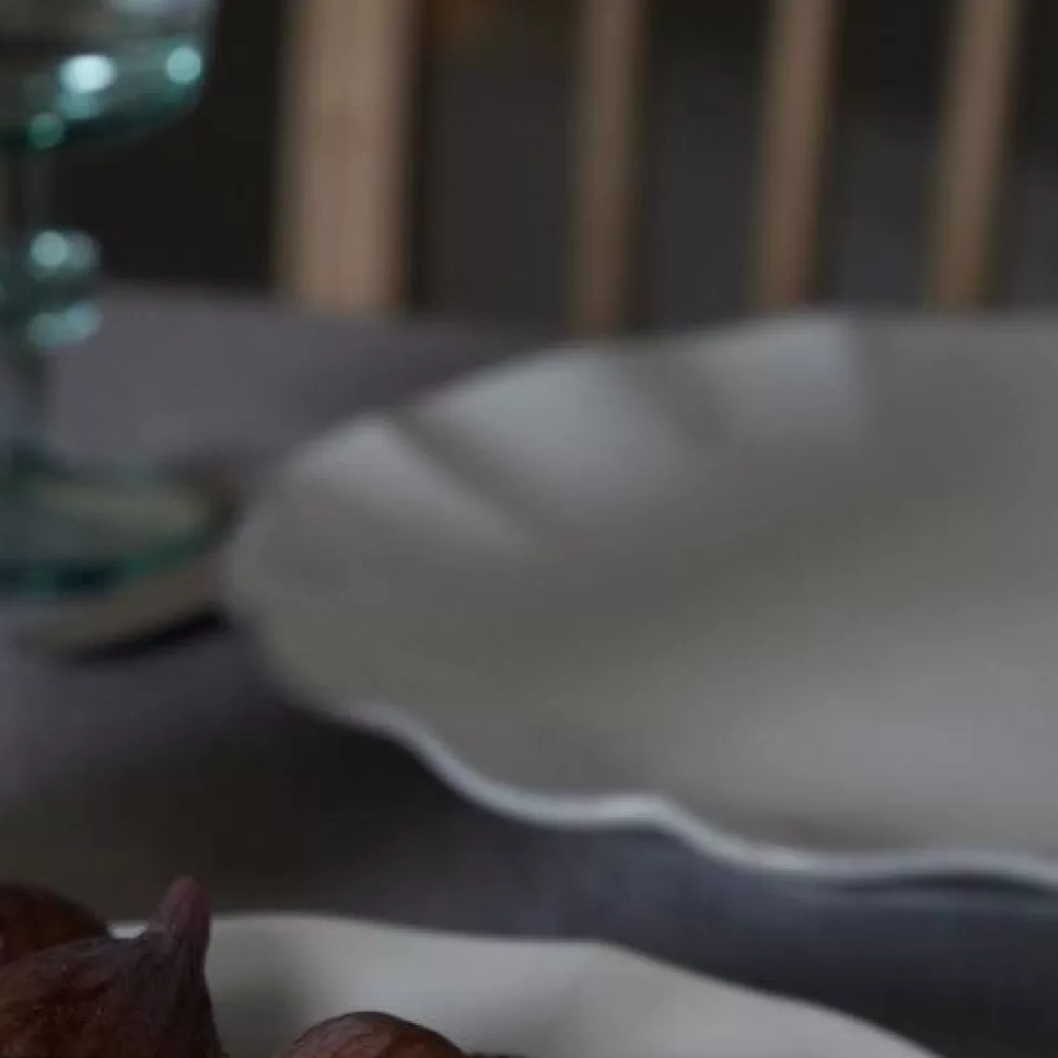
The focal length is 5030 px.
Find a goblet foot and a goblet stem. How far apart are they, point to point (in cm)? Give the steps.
Goblet foot: pixel (18, 529), depth ≈ 92.2 cm
Goblet stem: pixel (11, 312), depth ≈ 92.4 cm
Offset across the image ≈ 4.0 cm
Depth offset = 92.4 - 92.2 = 0.2 cm
Total distance = sqrt(offset across the image^2 + depth offset^2) = sqrt(4.0^2 + 0.2^2) = 4.0 cm
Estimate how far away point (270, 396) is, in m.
1.006
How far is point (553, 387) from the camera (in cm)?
94.5
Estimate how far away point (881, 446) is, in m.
0.931
